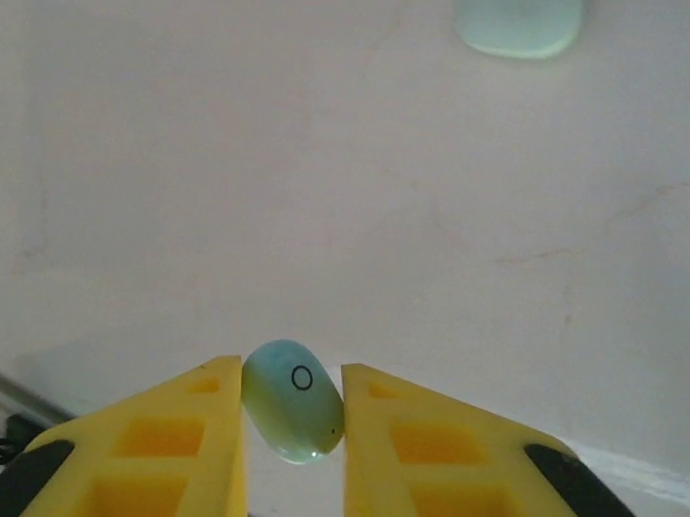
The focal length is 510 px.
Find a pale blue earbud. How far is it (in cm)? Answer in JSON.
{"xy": [296, 406], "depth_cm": 8.6}
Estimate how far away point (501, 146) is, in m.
0.271
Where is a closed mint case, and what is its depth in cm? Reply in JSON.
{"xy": [520, 11], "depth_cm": 25.0}
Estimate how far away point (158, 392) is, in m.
0.077
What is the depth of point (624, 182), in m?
0.242
